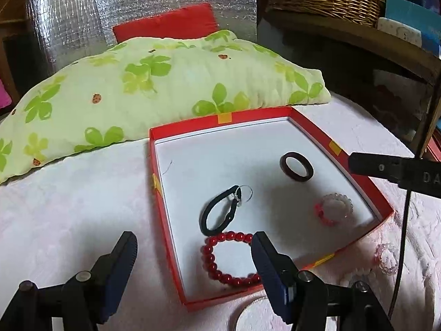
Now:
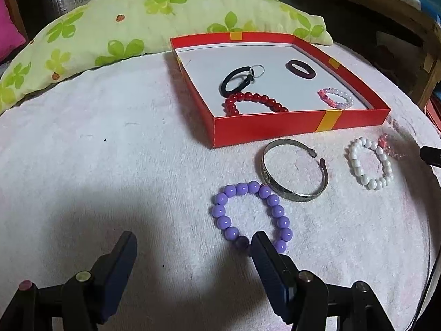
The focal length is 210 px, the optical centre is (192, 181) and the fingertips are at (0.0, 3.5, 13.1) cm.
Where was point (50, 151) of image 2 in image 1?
[34, 275]
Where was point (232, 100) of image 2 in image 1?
[211, 245]
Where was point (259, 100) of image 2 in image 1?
[242, 239]
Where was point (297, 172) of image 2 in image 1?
out of view
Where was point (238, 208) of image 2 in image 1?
out of view
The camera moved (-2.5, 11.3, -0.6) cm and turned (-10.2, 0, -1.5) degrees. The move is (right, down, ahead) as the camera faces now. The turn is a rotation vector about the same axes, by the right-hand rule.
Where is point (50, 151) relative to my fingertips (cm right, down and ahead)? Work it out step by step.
In image 1: (34, 275)
Lens distortion: too large to triangulate
Depth ≈ 20.6 cm
Right of the camera ≈ -16.8 cm
Down from the camera ≈ -3.5 cm
From the fingertips = (right, down, depth) − fingertips = (-16.8, -3.5, 20.6) − (0.0, 3.5, 13.1) = (-16.8, -7.0, 7.5) cm
Between the fingers? no
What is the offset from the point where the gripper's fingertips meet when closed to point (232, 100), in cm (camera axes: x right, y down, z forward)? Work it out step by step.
In image 1: (211, 245)
Lens distortion: too large to triangulate
Depth ≈ 21.0 cm
Right of the camera ≈ 4.3 cm
Down from the camera ≈ -8.7 cm
From the fingertips = (right, down, depth) − fingertips = (4.3, -8.7, 21.0) − (0.0, 3.5, 13.1) = (4.3, -12.2, 7.9) cm
Between the fingers? no
